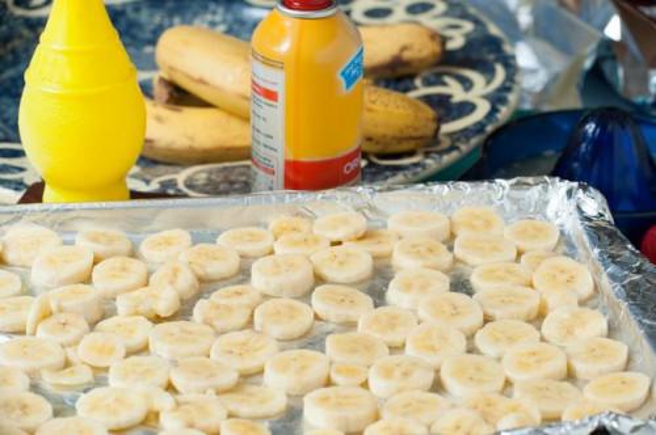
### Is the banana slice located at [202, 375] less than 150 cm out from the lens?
yes

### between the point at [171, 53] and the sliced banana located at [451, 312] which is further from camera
the point at [171, 53]

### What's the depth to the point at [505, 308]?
roughly 94.4 cm

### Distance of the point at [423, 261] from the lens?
roughly 97.7 cm

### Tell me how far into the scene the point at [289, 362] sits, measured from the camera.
roughly 89.8 cm

